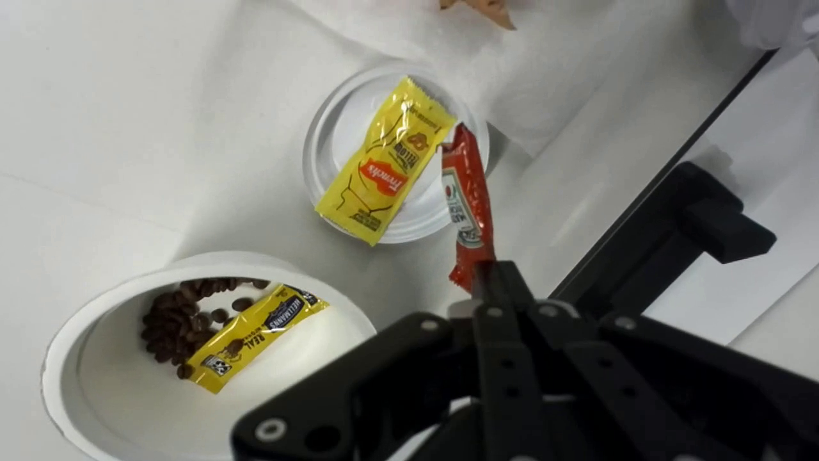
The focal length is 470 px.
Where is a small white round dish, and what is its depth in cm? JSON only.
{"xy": [327, 128], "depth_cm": 21.8}
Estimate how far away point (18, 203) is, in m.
0.213
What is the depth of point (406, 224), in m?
0.248
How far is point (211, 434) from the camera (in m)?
0.263
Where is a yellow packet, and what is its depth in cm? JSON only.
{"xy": [253, 339], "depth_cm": 26.0}
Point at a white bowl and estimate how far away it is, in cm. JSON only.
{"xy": [60, 358], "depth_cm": 19.2}
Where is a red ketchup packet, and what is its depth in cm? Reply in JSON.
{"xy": [467, 198], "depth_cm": 17.1}
